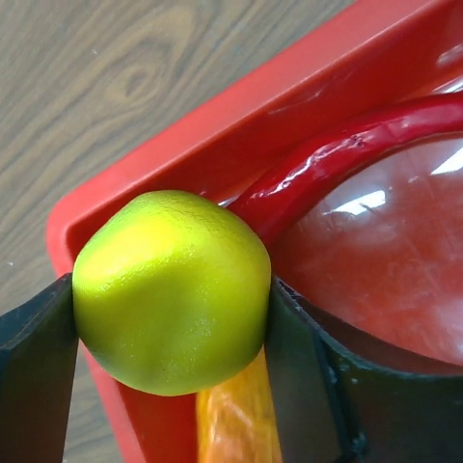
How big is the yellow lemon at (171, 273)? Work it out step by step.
True size: about 6.7 cm
Endpoints: (171, 191), (171, 394)
Size in pixels = 394 - 191 = 203 px
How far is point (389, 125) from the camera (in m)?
0.143
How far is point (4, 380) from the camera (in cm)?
7.2
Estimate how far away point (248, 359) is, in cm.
12.3
